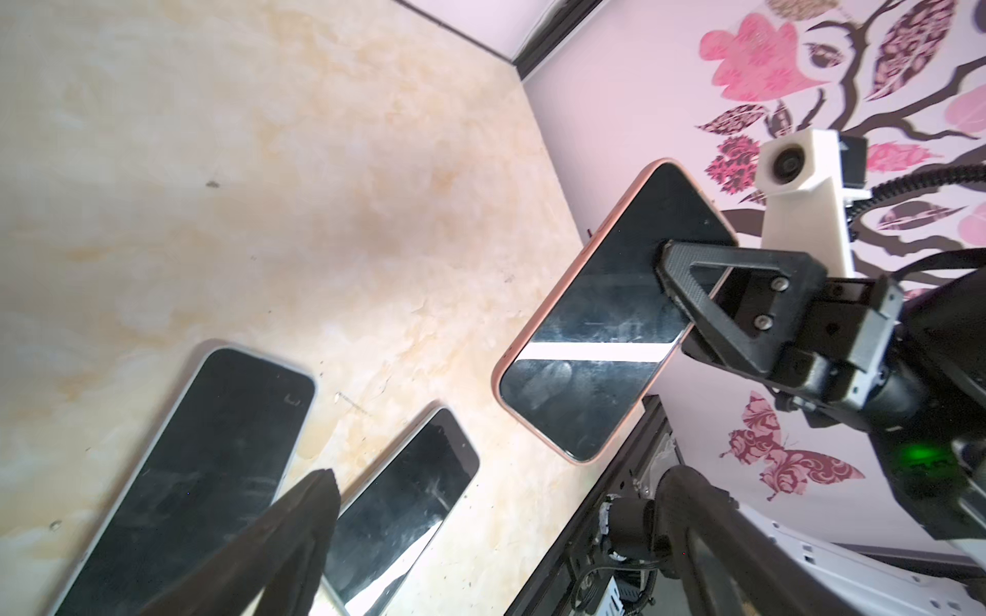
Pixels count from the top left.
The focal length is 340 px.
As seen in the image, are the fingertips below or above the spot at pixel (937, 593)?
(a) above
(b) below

a

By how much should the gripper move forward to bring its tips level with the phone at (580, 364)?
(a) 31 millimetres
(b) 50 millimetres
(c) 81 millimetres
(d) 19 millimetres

c

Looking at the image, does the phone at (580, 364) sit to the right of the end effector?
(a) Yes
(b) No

a

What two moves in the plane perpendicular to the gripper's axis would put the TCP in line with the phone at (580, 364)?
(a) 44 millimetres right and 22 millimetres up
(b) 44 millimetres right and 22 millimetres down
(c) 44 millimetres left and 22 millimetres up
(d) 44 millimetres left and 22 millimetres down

b

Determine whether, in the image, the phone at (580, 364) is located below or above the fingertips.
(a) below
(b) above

b

